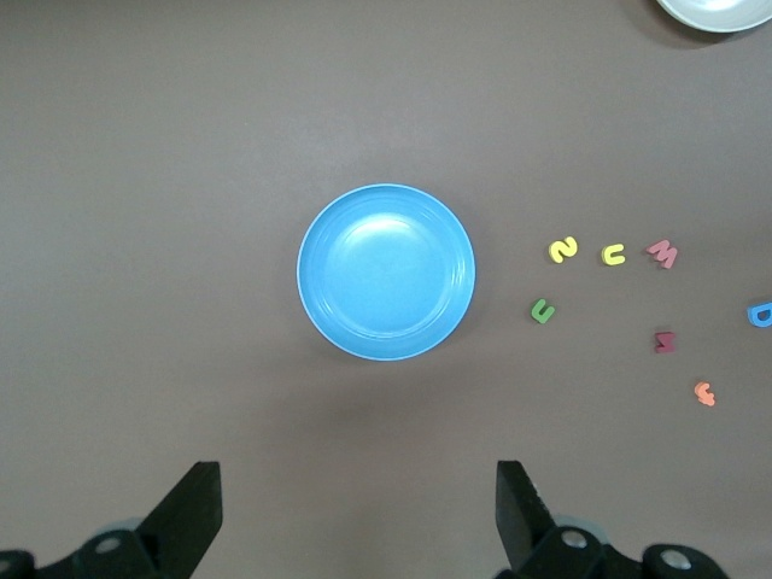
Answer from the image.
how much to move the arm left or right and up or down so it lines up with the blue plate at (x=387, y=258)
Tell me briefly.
0.007 m right and 0.070 m up should do it.
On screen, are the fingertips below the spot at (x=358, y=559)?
Nope.
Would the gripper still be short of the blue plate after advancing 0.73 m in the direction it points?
Nope.
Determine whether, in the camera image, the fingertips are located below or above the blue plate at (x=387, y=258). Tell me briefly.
In the camera image, the fingertips are below the blue plate at (x=387, y=258).
